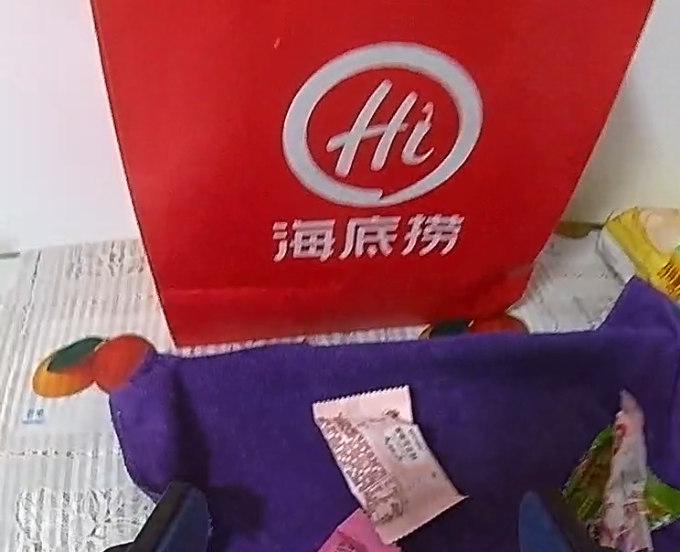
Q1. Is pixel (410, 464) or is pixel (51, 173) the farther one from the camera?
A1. I'd go with pixel (51, 173).

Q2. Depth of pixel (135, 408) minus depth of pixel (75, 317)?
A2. Estimated -8.8 cm.

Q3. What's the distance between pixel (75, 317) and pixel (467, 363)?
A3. The distance is about 25.4 cm.

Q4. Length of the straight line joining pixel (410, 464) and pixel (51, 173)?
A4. Best guess: 30.4 cm.

